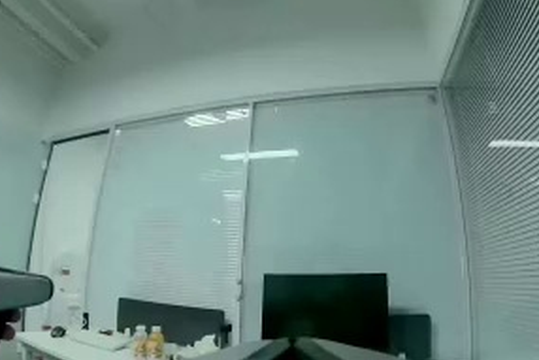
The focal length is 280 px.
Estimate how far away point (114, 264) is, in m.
1.707
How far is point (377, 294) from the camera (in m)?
1.214
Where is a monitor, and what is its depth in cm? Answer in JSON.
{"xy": [325, 310], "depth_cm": 124.8}
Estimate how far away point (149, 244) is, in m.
1.686
